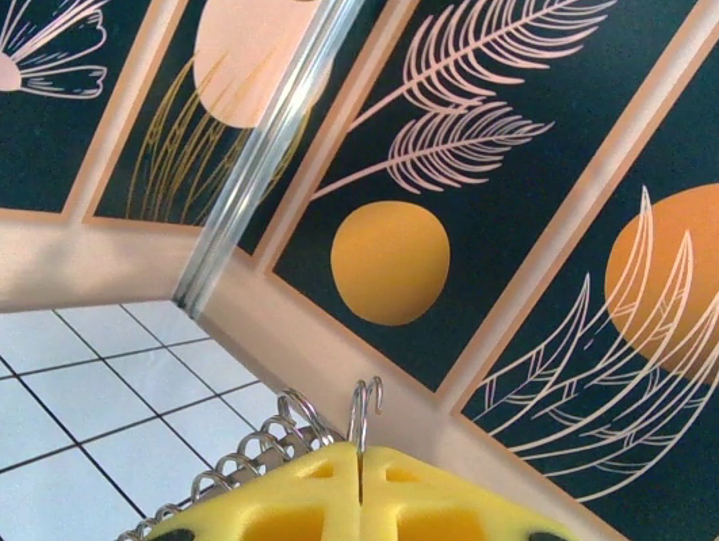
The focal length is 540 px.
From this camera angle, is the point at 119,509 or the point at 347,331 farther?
the point at 347,331

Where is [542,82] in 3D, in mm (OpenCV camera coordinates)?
(229, -236, 676)

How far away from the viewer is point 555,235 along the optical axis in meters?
0.67

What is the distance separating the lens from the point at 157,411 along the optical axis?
0.57m

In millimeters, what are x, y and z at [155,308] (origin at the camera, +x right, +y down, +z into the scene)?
(-292, 54, 758)

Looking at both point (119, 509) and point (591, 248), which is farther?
point (591, 248)

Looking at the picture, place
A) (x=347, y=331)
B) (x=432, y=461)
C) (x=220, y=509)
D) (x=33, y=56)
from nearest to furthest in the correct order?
(x=220, y=509), (x=33, y=56), (x=432, y=461), (x=347, y=331)

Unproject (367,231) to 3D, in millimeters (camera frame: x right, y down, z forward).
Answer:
(11, -56, 772)

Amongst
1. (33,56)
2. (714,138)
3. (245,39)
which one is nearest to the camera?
(33,56)

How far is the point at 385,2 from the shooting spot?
756 mm

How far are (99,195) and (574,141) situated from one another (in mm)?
580

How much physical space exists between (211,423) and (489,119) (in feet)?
1.67

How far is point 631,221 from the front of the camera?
2.102 feet

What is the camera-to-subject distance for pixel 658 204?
62.9 cm

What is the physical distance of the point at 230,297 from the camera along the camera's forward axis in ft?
2.84

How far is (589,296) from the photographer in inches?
25.98

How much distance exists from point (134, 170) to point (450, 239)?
16.26 inches

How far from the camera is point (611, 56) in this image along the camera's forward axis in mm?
644

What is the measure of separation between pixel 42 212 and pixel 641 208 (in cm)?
68.4

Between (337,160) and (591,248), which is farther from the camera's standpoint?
(337,160)

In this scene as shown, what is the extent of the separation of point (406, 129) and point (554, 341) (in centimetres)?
34.3

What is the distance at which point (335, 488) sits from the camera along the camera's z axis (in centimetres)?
7.4

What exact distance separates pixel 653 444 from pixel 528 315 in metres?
0.20
